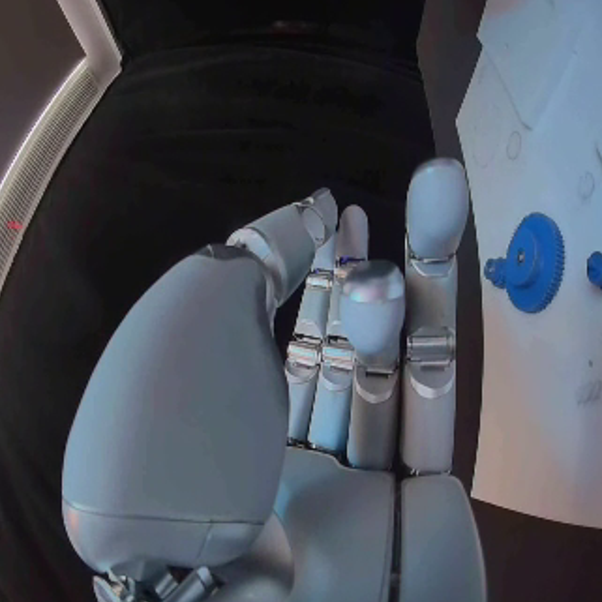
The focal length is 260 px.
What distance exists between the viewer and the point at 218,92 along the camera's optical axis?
816 mm

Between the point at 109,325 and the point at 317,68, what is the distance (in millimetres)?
1028

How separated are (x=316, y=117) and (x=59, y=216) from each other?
101.8 cm

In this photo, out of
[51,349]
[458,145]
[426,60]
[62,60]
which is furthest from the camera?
[62,60]

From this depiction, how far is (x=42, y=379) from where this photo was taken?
0.519 m

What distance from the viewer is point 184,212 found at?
664 mm

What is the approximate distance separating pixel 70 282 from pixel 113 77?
1025 millimetres

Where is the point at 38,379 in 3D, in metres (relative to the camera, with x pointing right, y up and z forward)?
(-0.825, -0.211, 0.517)

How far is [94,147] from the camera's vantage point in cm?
77.4

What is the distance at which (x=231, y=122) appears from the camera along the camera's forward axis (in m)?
0.763

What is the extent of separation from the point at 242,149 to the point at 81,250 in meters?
0.608

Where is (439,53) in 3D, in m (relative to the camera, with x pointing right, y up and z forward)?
(0.293, 0.385, 0.383)

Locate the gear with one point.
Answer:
[526,252]

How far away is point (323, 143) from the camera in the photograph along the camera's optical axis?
72.9cm

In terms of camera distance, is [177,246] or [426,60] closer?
[426,60]

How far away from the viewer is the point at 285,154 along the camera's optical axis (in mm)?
717

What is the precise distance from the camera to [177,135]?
29.77 inches

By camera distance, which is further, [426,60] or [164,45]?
[164,45]
